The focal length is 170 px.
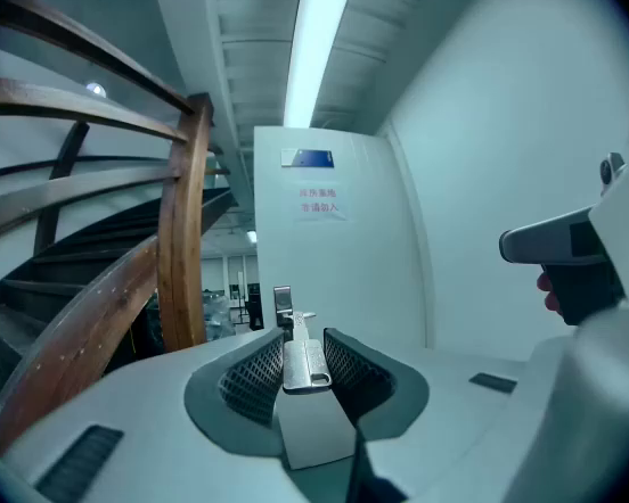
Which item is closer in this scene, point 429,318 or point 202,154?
point 202,154

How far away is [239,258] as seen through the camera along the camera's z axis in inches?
98.19

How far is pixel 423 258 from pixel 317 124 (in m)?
1.494

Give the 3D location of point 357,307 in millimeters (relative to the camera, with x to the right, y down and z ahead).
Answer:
(199, 262, 774)

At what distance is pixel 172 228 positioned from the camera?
0.580 meters

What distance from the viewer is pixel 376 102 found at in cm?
102.6

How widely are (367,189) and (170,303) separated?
107.2 centimetres

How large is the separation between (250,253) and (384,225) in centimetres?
213.1

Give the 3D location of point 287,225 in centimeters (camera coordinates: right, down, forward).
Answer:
(-11.8, -11.4, 74.6)

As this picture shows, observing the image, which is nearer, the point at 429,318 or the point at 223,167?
the point at 429,318

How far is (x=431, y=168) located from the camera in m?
0.763

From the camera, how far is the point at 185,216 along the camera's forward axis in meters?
0.600

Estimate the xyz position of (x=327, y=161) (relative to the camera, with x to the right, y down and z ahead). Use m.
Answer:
(0.075, -0.481, 0.848)

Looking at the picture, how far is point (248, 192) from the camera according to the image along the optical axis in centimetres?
211.9

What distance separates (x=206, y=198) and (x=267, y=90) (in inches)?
46.69

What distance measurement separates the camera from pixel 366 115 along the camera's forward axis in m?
1.179

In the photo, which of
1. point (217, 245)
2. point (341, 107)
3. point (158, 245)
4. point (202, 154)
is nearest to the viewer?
point (158, 245)

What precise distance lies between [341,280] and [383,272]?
232 mm

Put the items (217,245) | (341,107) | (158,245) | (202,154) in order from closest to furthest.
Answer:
(158,245) → (202,154) → (341,107) → (217,245)

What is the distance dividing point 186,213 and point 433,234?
1.183 meters

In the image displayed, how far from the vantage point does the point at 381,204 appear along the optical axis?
2.919 feet

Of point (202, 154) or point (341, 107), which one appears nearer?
point (202, 154)

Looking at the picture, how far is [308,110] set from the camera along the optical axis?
96.4 centimetres
